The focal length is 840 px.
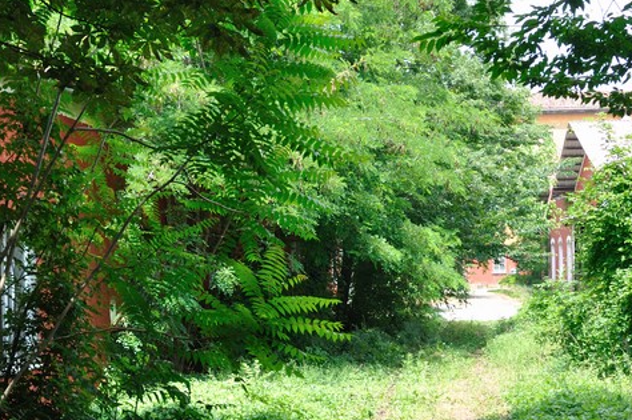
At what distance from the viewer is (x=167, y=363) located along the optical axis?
628 centimetres

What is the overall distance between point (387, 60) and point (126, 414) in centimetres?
760

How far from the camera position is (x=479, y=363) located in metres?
16.0

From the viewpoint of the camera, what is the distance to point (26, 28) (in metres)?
4.54

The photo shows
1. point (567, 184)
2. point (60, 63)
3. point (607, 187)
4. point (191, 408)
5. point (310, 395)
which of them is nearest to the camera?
point (60, 63)

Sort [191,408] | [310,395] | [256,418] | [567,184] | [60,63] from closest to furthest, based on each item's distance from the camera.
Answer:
1. [60,63]
2. [191,408]
3. [256,418]
4. [310,395]
5. [567,184]

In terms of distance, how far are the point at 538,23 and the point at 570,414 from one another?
5.40 m

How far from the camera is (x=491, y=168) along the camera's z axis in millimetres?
22585

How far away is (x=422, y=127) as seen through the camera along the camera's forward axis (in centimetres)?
1440

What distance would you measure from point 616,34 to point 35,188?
4333mm

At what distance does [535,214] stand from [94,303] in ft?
67.6

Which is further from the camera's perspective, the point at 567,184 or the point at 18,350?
the point at 567,184

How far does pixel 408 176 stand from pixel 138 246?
8.94 meters

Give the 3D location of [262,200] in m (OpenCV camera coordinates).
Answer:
(-0.40, -0.06, 6.24)

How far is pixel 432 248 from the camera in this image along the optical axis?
1663 centimetres

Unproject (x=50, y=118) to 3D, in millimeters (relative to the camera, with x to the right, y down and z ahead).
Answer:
(-1767, -606, 5547)

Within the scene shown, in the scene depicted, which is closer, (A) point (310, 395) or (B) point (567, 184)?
(A) point (310, 395)

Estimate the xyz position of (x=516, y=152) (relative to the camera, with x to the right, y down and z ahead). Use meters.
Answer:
(5.85, -1.65, 24.83)

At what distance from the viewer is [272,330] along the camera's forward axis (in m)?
6.59

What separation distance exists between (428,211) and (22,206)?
46.4 feet

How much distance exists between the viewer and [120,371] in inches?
244

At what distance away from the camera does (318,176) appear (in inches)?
314

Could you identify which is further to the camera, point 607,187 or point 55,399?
point 607,187
